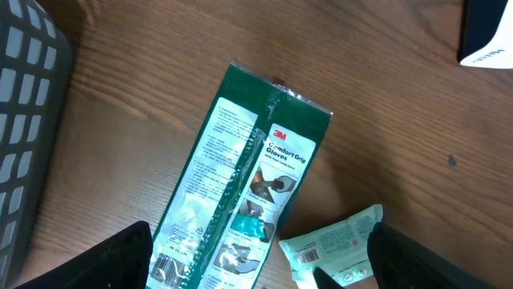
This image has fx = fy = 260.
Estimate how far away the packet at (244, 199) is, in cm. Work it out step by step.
Actual size: about 12.6 cm
Edge pixels: (182, 172), (279, 215)
Size in the image = sqrt((279 - 182)^2 + (215 - 172)^2) = 106 px
Depth = focal length * actual size / size in the image = 260 * 12.6 / 106 = 30.9 cm
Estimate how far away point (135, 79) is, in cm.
30.7
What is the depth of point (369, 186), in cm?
33.4
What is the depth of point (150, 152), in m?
0.312
